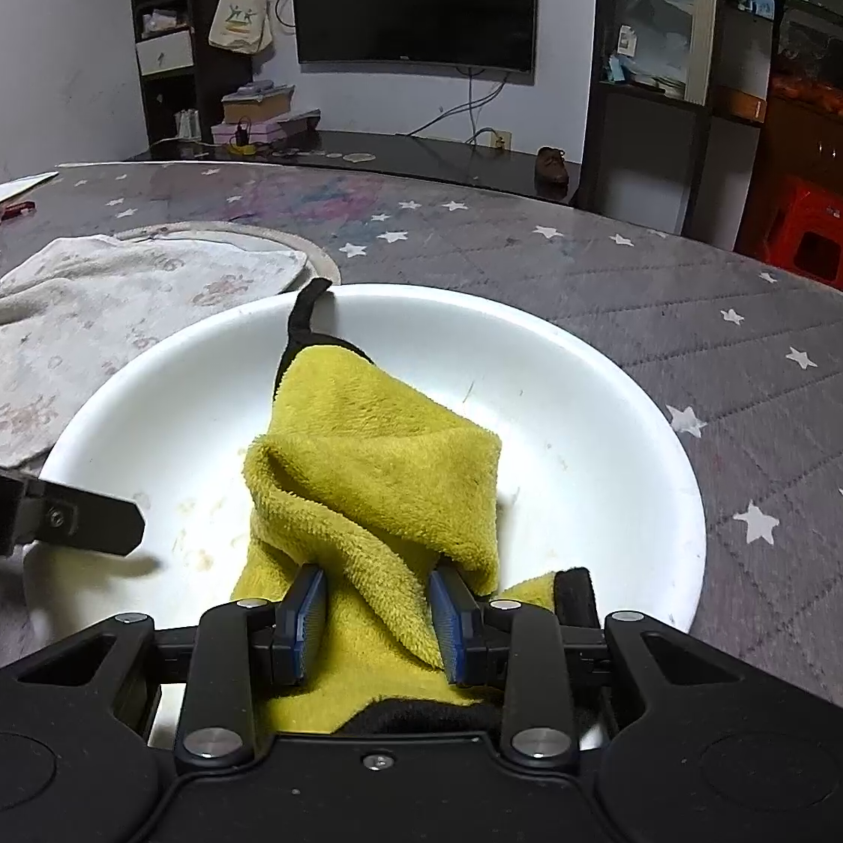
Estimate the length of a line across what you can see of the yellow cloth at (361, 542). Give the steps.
Real size ≈ 6.8 cm
Edges: (251, 533), (496, 555)
Size in pixels = √((496 − 251)² + (555 − 533)²) = 246 px
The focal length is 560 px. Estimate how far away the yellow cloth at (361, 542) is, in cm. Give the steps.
Depth = focal length × real size ÷ size in pixels = 560 × 6.8 ÷ 246 = 15.5 cm
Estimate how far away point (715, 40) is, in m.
1.14
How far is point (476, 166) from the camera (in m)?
1.86
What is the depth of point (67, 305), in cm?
35.1
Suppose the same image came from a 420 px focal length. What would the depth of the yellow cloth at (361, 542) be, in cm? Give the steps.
Depth = focal length × real size ÷ size in pixels = 420 × 6.8 ÷ 246 = 11.6 cm
